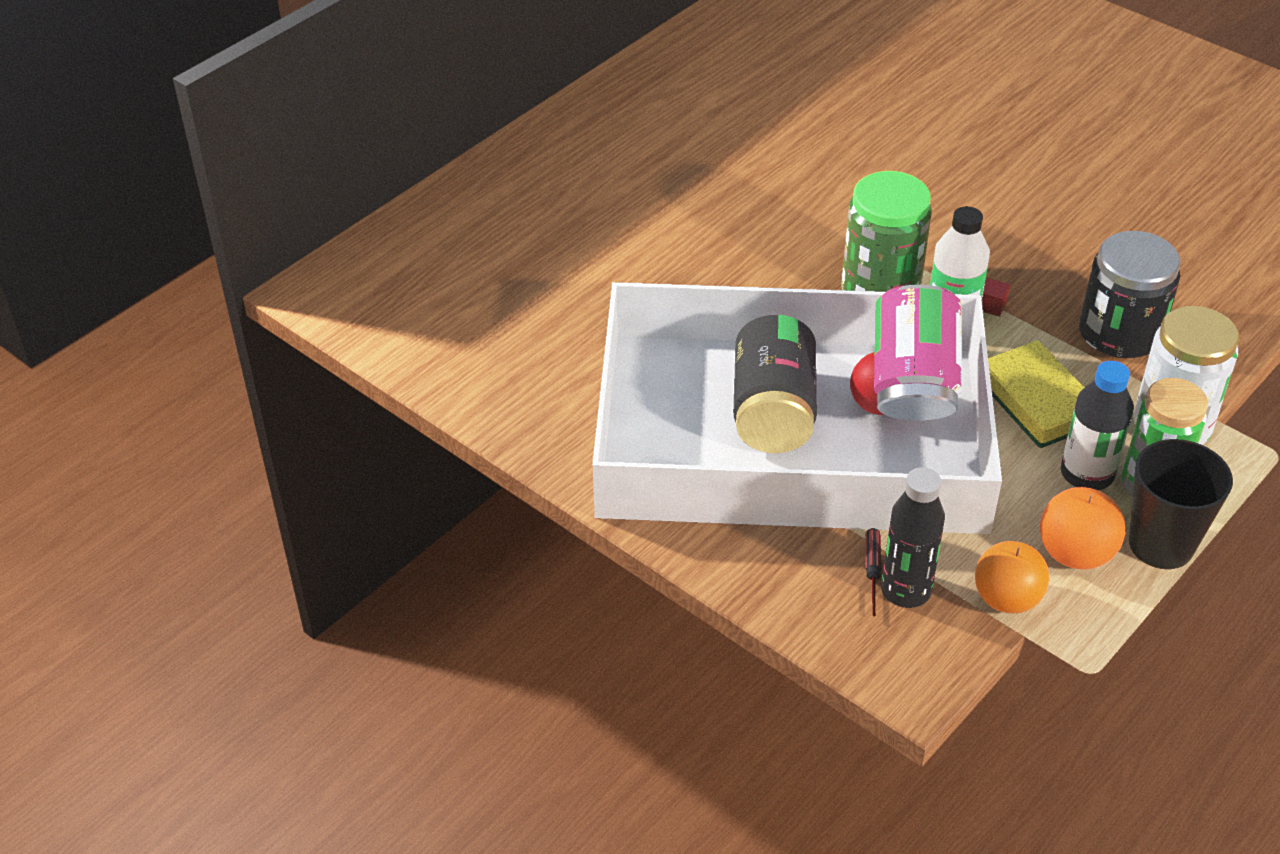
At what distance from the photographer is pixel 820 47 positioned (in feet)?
7.37

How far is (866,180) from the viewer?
6.010 feet

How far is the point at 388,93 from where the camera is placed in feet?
6.36

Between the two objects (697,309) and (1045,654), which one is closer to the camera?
(697,309)

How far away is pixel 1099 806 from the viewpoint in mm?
2152

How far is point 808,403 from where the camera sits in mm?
1700

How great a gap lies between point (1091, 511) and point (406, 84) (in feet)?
2.94

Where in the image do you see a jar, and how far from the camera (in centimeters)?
[1129,293], 176.8 centimeters

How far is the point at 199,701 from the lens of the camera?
89.44 inches

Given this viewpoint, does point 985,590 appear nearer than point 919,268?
Yes

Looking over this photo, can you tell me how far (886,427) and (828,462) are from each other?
0.08 m

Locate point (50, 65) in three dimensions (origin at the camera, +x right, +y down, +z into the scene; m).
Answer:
(-0.836, -0.513, 2.469)

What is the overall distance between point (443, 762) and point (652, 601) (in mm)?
371

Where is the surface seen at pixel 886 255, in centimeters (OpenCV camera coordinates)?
(25.8, -17.9, 182.1)

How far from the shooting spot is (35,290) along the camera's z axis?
8.670 ft

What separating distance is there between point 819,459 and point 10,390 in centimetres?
149.3

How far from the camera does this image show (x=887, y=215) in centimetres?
179.1
